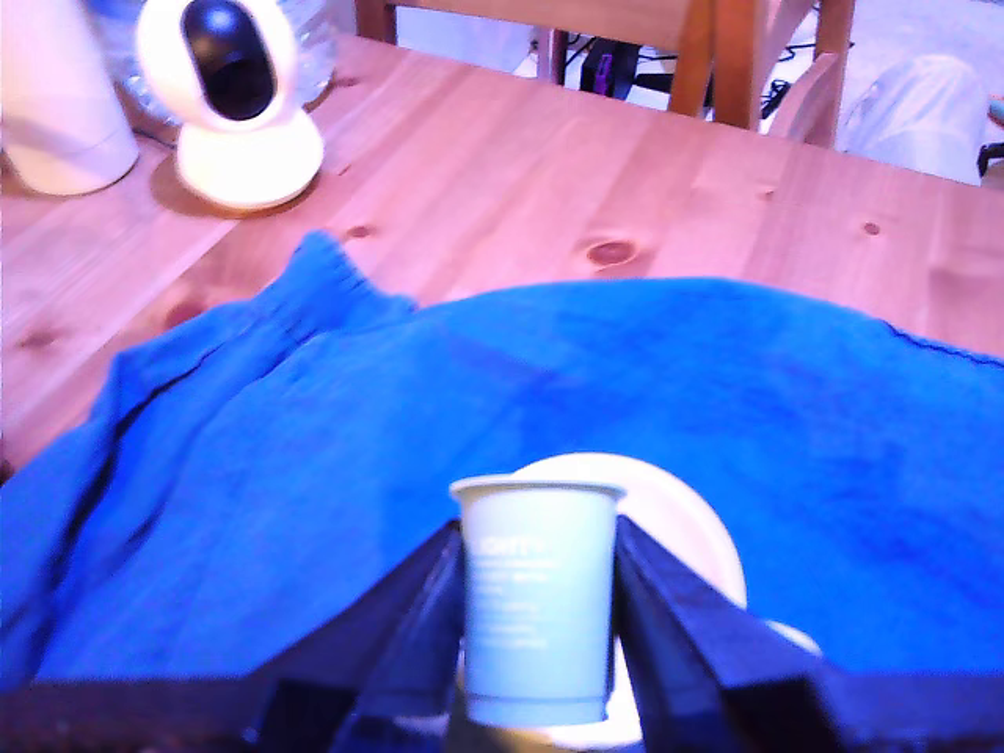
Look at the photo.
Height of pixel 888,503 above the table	1.6 cm
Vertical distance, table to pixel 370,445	4.5 cm
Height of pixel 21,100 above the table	6.2 cm
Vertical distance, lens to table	26.5 cm
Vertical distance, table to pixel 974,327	0.0 cm
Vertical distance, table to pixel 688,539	7.8 cm
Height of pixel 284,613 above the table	3.3 cm
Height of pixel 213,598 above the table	3.1 cm
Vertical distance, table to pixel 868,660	0.0 cm
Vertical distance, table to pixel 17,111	5.6 cm
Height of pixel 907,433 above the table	3.0 cm
